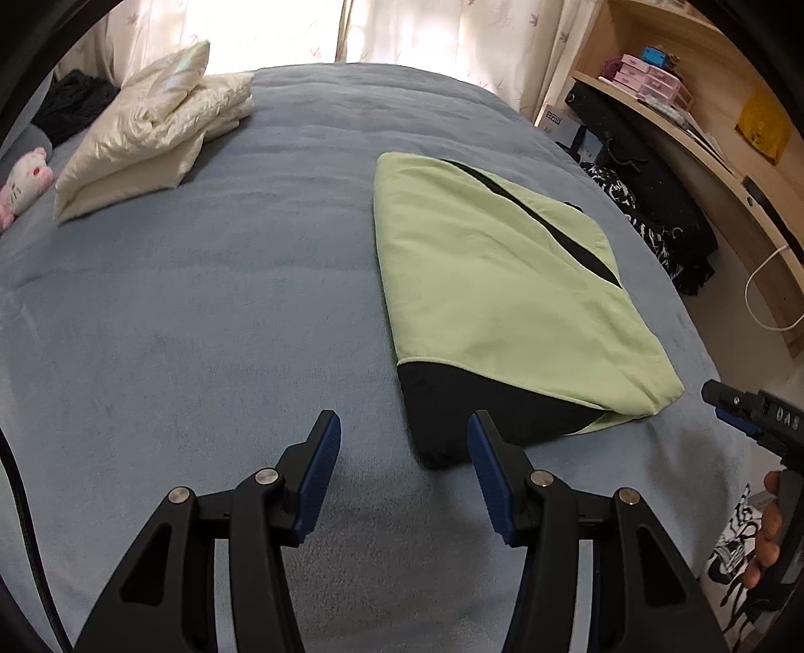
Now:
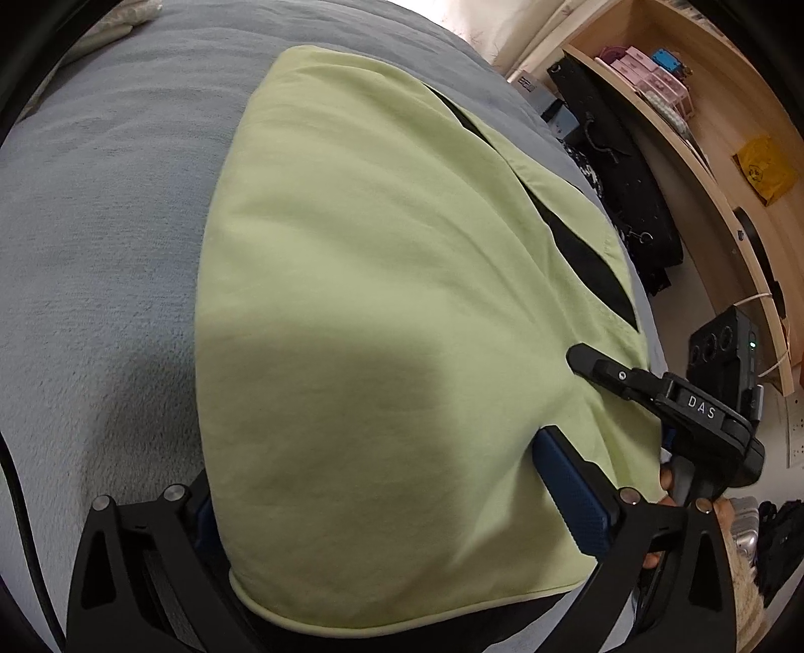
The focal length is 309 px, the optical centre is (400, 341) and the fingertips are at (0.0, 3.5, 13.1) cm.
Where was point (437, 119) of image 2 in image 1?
[471, 189]
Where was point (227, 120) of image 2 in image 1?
[362, 198]
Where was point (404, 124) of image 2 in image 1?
[457, 195]
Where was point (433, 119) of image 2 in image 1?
[469, 189]
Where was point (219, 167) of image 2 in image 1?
[370, 224]
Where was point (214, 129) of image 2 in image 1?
[356, 204]
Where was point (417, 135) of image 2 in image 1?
[465, 200]
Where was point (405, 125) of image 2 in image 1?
[458, 195]
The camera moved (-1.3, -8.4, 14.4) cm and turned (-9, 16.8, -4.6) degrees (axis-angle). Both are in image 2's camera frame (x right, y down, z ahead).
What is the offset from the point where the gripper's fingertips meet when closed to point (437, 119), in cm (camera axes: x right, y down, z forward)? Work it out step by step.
Match in image 1: (471, 189)
Lens distortion: too large to triangulate
Depth ≈ 12.0 cm
Right of the camera ≈ 1.8 cm
Down from the camera ≈ -10.7 cm
From the fingertips = (right, down, depth) − fingertips = (1.8, -10.7, 12.0) − (0.0, 3.5, 13.1) = (1.8, -14.2, -1.1) cm
Would the fingertips close on that exact spot? no
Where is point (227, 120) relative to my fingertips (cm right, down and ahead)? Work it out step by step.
Match in image 1: (362, 198)
Lens distortion: too large to triangulate
Depth ≈ 12.0 cm
Right of the camera ≈ -9.7 cm
Down from the camera ≈ -12.5 cm
From the fingertips = (right, down, depth) − fingertips = (-9.7, -12.5, 12.0) − (0.0, 3.5, 13.1) = (-9.7, -16.0, -1.1) cm
Would the fingertips close on that exact spot? no
